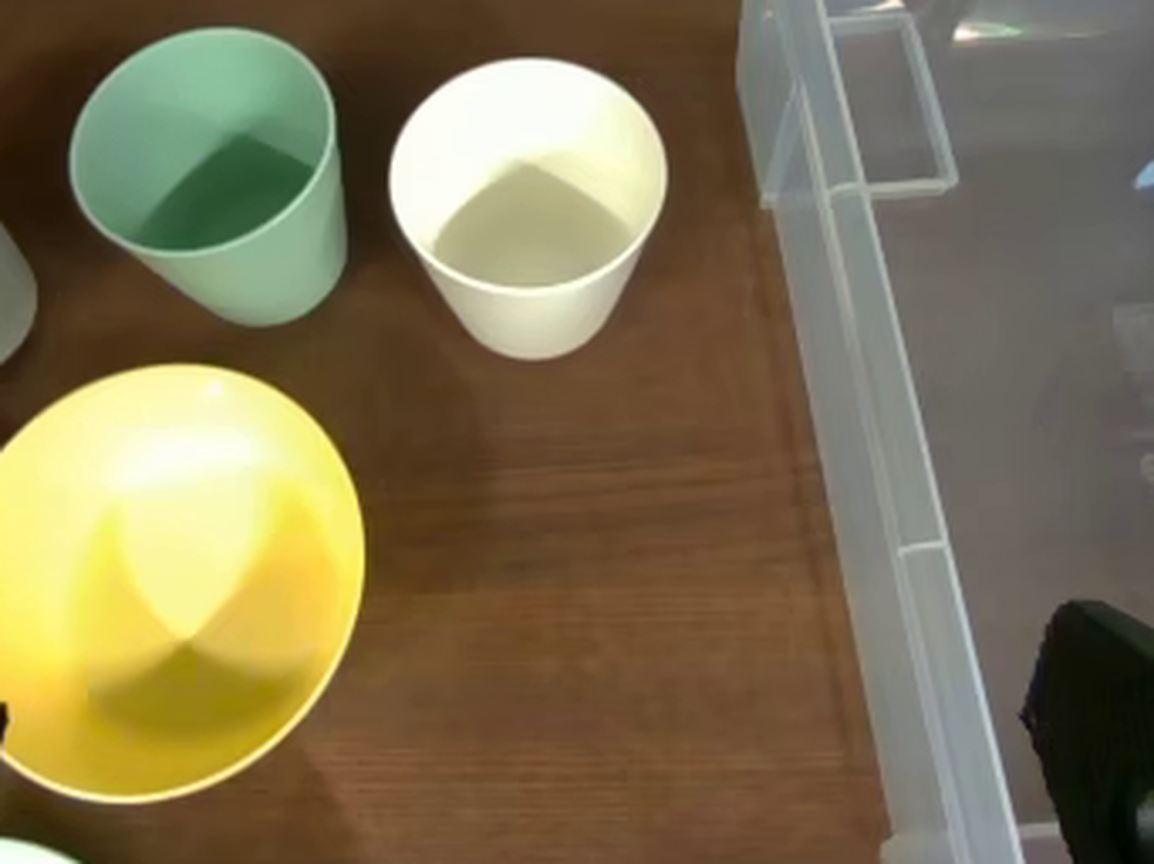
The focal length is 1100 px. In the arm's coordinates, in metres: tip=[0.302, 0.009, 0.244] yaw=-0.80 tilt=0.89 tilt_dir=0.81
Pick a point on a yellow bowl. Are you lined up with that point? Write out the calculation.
Yellow bowl: pixel (156, 545)
Going straight down, the gripper lands at: (555, 754)
Offset right in the image ≈ -0.127 m
Offset up in the image ≈ 0.060 m
Image right, in the arm's axes = (cos(yaw), sin(yaw)) = (cos(-0.80), sin(-0.80)) = (0.697, -0.717)
Image up, in the arm's axes = (-sin(yaw), cos(yaw)) = (0.717, 0.697)
Move = offset right × image right + offset up × image up = -0.127 × (0.697, -0.717) + 0.060 × (0.717, 0.697) = (-0.045, 0.133) m
New position = tip + move = (0.302, 0.009) + (-0.045, 0.133) = (0.257, 0.142) m
Length of the move = √((-0.045)² + 0.133²) = 0.140 m
Lined up (within 0.02 m)? 0.140 ≥ 0.02, so no
